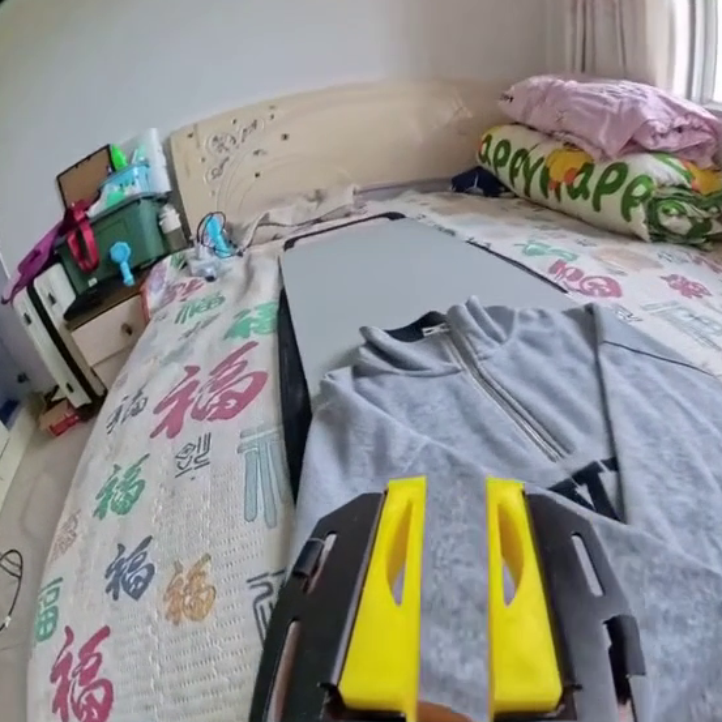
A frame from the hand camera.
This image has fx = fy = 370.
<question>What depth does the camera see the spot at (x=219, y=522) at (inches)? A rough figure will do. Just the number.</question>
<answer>15</answer>
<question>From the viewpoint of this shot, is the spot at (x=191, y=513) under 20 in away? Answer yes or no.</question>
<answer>Yes.</answer>
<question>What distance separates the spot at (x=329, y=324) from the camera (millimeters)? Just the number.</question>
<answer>681</answer>
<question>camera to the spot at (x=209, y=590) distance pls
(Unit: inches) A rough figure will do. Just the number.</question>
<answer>12</answer>
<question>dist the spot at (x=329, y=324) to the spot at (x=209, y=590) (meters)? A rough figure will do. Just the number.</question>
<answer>0.48</answer>
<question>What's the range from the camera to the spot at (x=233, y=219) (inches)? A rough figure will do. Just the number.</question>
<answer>67</answer>
